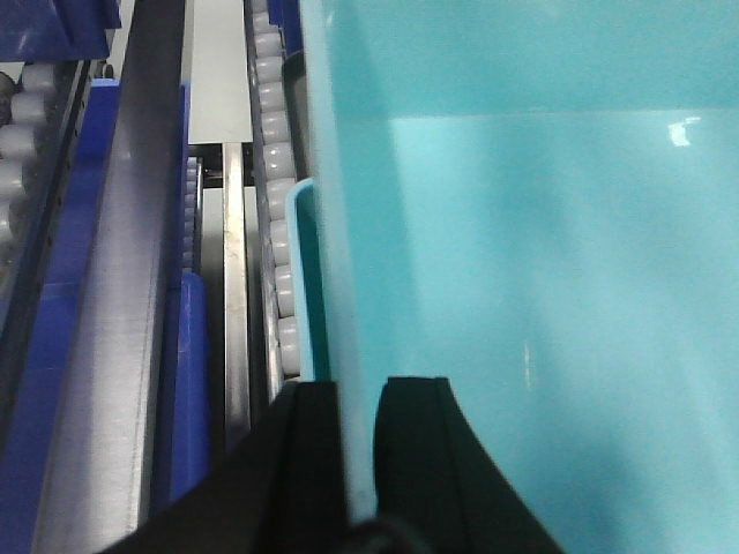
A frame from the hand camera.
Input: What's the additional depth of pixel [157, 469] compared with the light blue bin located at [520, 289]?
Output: 6.0 centimeters
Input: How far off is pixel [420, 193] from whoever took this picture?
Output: 22.4 centimeters
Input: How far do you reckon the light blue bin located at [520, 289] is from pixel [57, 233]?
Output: 33.6 centimeters
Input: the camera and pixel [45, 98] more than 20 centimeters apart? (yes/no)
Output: yes
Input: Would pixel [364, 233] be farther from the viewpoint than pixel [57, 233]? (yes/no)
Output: no
